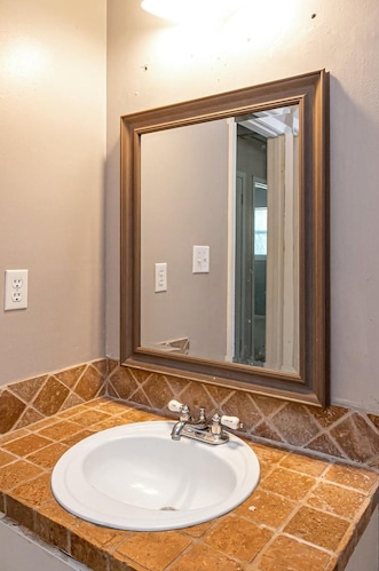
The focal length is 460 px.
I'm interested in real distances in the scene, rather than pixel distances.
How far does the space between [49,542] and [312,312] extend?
725 millimetres

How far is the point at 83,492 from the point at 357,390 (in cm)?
65

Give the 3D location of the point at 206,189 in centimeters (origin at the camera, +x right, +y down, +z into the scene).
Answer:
(5, -29, 133)

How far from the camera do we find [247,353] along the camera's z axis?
4.18 feet

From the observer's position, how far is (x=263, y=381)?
125cm

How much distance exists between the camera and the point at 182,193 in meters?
1.39

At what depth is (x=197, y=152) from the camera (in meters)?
1.32

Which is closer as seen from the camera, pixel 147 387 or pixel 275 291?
pixel 275 291

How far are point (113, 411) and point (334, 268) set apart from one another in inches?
32.1

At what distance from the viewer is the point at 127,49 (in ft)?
4.73

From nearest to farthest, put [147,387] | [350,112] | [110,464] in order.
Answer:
1. [350,112]
2. [110,464]
3. [147,387]

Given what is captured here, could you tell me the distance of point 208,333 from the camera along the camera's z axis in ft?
4.47

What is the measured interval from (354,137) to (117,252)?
2.79 feet

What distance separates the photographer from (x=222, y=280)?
132 cm

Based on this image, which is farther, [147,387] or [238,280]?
[147,387]

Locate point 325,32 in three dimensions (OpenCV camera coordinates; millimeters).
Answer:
(340, -632, 1058)

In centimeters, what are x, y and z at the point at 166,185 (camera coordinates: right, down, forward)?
(-7, -32, 142)

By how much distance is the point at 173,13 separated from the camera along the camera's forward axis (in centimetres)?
121

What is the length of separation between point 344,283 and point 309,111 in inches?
16.9

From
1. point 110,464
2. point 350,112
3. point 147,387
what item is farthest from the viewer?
point 147,387

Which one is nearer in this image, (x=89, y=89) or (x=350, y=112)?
(x=350, y=112)

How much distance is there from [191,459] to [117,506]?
285 mm

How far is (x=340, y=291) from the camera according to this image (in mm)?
1115
